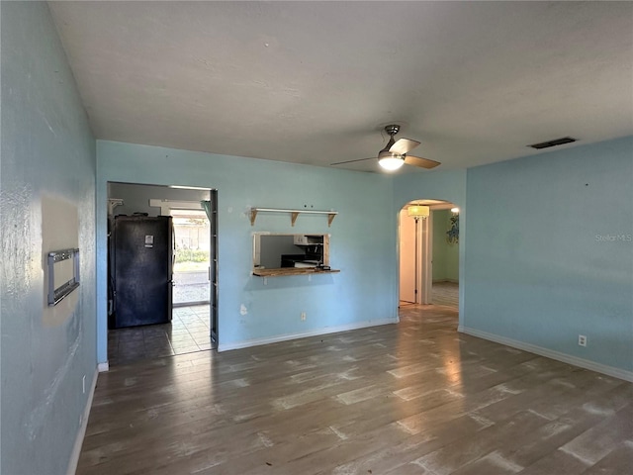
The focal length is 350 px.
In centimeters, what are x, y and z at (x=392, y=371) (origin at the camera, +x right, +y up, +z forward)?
(84, -148, 391)

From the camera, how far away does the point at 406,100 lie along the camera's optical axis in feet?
8.93

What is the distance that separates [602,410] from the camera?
120 inches

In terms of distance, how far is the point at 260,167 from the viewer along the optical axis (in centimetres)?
485

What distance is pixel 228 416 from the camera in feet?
9.64

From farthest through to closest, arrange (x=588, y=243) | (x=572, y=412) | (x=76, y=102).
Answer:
(x=588, y=243)
(x=572, y=412)
(x=76, y=102)

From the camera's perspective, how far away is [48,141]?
5.59 ft

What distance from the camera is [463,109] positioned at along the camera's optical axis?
2.90 m

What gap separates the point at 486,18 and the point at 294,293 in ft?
13.4

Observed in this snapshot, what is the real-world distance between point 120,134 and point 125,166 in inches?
19.1

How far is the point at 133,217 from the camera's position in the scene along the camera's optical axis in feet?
20.0

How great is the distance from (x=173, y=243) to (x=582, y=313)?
6.38 meters

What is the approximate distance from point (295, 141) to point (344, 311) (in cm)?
293

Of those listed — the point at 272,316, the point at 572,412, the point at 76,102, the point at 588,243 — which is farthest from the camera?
the point at 272,316

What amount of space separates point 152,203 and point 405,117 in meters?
5.56

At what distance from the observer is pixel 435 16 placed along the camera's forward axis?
169 centimetres

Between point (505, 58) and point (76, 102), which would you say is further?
point (76, 102)

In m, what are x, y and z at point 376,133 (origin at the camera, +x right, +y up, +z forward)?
(0.61, 1.06, 3.58)

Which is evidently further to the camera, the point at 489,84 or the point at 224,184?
the point at 224,184

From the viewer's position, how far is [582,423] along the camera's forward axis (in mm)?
2820

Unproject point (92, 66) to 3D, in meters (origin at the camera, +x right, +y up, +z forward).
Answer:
(-1.40, 1.07, 2.21)

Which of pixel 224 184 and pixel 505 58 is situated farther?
pixel 224 184

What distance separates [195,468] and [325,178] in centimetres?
407
